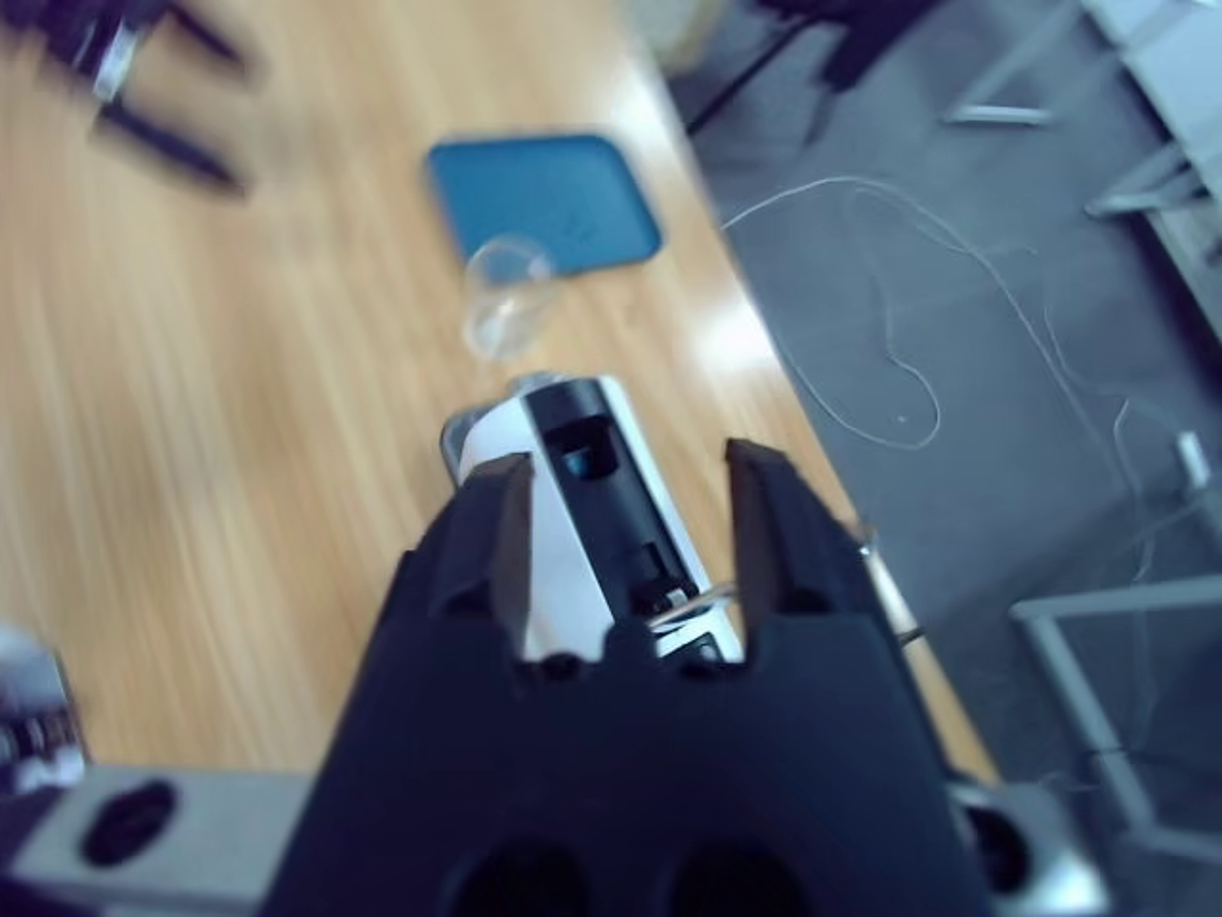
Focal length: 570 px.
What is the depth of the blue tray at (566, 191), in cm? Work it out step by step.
Actual span ≈ 23.0 cm
Edge pixels: (446, 211), (644, 199)
Span in the image = sqrt((644 - 446)^2 + (211 - 199)^2) = 198 px
Depth = focal length * actual span / span in the image = 570 * 23.0 / 198 = 66.2 cm
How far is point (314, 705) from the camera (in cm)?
41.6
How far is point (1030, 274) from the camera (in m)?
2.299
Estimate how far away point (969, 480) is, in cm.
181.6
